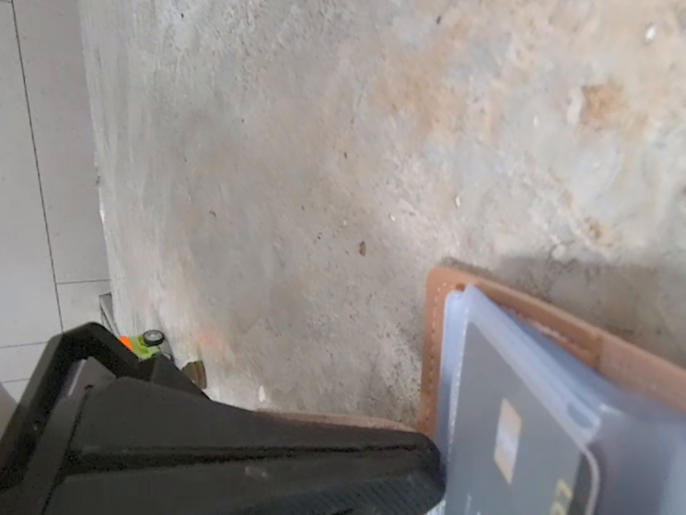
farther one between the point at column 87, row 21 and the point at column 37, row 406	the point at column 87, row 21
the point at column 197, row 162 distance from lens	33 centimeters
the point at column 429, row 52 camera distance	14 centimeters
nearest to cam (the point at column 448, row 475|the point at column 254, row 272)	the point at column 448, row 475
